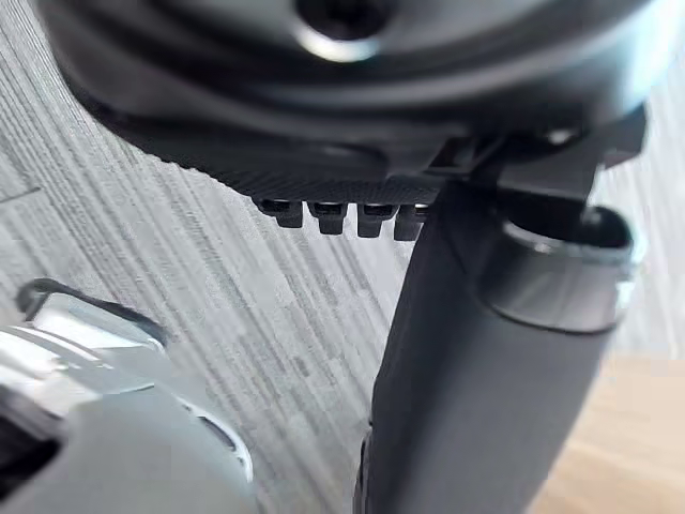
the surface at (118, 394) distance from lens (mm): 227
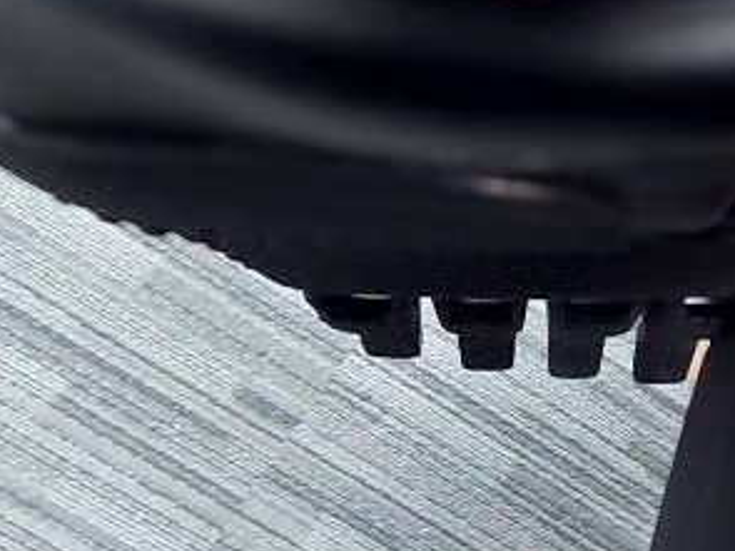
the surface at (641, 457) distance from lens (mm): 558
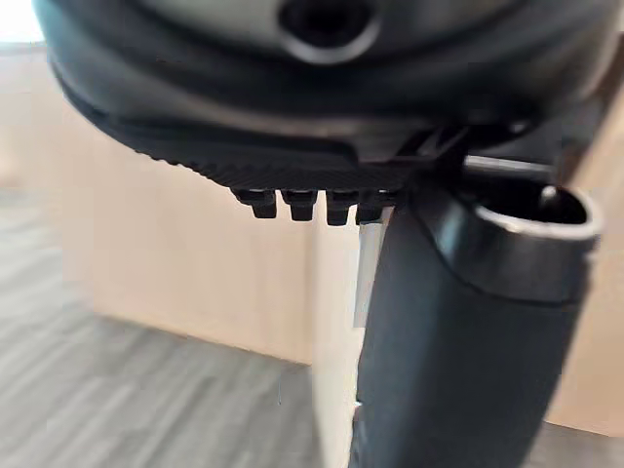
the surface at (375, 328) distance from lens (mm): 66
